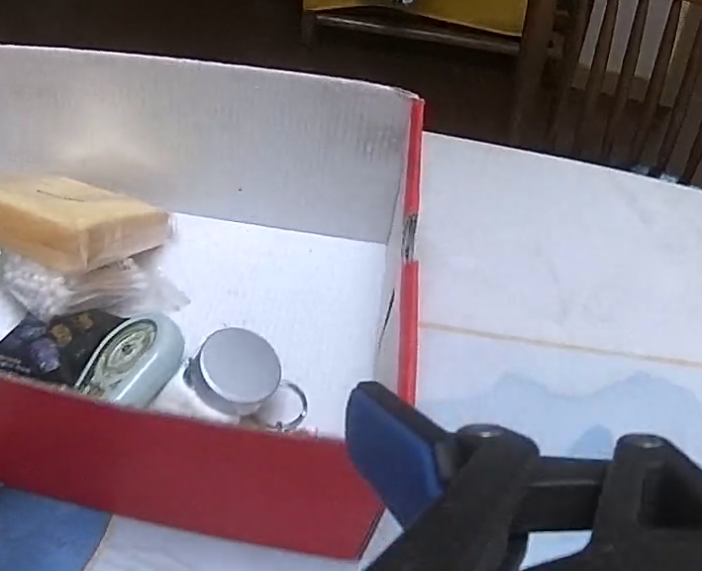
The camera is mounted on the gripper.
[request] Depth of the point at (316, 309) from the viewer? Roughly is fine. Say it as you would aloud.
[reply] forty-two centimetres
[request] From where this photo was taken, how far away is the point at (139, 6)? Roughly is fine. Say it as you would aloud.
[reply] two hundred nine centimetres
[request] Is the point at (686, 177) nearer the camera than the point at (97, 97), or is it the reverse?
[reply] the point at (97, 97)
